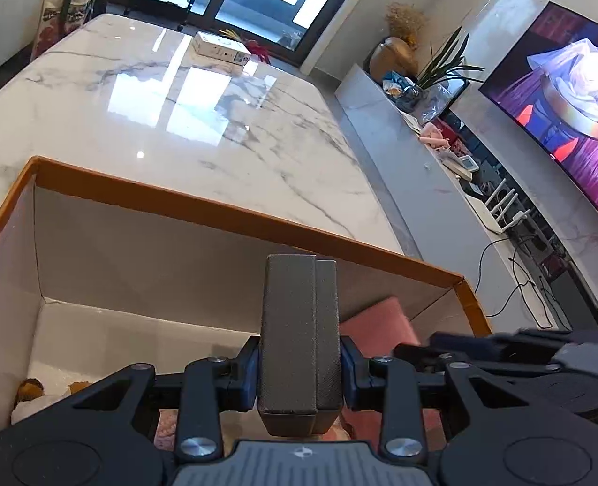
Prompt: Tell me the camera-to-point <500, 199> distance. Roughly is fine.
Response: 1.3 meters

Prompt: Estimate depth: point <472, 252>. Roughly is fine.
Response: 1.2 meters

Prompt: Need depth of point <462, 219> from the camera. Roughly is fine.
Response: 1.3 meters

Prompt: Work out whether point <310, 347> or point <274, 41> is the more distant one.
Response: Point <274, 41>

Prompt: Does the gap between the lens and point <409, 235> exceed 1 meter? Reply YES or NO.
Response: YES

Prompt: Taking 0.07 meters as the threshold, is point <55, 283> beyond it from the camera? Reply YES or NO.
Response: YES

